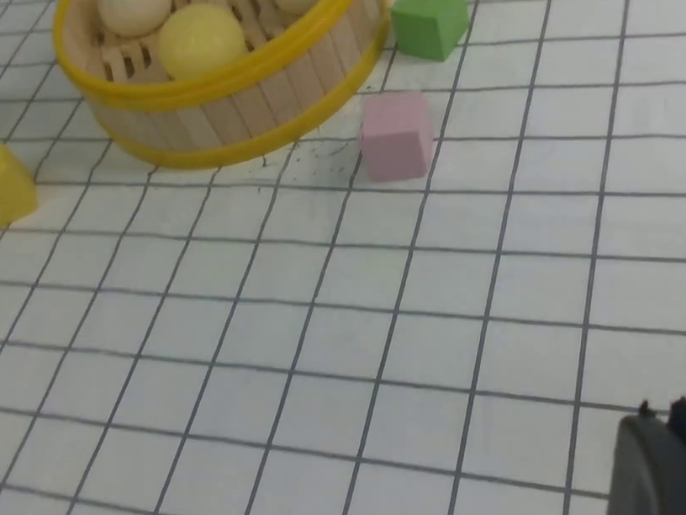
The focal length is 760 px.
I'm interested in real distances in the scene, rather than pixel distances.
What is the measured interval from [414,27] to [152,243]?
0.215 meters

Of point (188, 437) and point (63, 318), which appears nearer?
point (188, 437)

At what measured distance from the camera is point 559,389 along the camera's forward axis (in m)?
0.350

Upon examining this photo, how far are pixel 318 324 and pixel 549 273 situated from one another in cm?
12.5

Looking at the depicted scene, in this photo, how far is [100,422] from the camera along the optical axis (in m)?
0.418

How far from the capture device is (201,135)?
0.484 metres

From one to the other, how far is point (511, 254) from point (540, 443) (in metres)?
0.106

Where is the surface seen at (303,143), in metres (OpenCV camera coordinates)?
(-0.025, -0.073, 0.495)

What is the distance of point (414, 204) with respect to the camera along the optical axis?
0.441 meters

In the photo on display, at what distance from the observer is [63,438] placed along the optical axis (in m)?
0.419

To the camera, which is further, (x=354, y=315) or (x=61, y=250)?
(x=61, y=250)

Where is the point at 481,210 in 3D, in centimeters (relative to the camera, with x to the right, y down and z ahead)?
(7.7, -2.6, 42.3)

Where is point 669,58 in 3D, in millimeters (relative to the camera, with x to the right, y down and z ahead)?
(190, -115, 445)

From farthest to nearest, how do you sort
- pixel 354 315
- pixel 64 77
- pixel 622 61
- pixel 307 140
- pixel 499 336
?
pixel 64 77 > pixel 307 140 > pixel 622 61 > pixel 354 315 > pixel 499 336

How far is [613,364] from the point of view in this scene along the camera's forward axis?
349 millimetres

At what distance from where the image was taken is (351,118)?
1.630 feet

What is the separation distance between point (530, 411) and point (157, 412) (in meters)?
0.196

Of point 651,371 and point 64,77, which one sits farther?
point 64,77

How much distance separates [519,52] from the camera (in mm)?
484

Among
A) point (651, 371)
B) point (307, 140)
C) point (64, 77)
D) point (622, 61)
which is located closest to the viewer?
point (651, 371)

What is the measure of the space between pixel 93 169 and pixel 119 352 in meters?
0.160

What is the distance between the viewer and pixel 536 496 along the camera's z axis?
32.5 centimetres

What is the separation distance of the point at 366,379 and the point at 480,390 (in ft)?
0.192
